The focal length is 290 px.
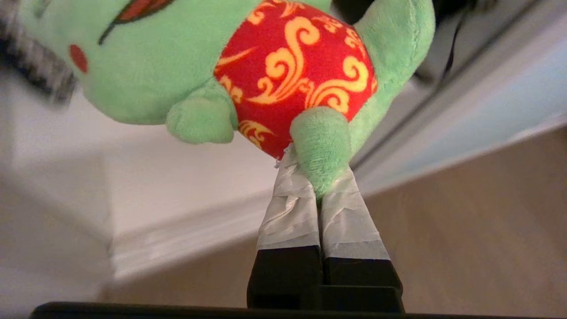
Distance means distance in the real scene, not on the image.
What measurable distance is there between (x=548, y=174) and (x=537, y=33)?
1.34 m

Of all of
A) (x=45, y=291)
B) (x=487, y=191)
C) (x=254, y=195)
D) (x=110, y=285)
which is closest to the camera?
(x=45, y=291)

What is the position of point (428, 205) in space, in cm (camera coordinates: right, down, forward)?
(58.6, 17.3, 116.5)

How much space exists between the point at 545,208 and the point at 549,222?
6.6 cm

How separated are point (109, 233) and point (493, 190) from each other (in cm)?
148.4

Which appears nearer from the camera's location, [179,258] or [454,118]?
[454,118]

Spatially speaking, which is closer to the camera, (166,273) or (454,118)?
(454,118)

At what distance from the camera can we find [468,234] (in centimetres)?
113.9

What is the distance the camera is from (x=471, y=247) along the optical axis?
1.11 meters

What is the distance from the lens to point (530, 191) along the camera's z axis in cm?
133.5

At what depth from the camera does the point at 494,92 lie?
1.686ft

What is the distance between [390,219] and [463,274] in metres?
0.33

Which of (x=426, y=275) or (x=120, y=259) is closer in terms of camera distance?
(x=120, y=259)

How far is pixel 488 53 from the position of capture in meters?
0.54

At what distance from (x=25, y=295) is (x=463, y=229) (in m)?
1.33

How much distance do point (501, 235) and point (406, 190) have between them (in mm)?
438

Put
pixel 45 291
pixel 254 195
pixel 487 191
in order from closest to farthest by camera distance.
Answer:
pixel 45 291 → pixel 254 195 → pixel 487 191

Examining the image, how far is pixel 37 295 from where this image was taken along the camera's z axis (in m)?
0.47

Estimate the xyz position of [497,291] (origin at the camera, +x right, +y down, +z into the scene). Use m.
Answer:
(0.790, 0.475, 1.053)

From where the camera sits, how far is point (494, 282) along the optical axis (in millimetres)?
1065

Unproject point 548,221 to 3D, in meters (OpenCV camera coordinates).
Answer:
(1.175, 0.260, 1.264)

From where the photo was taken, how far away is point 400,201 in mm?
1142

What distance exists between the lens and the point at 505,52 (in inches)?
19.10
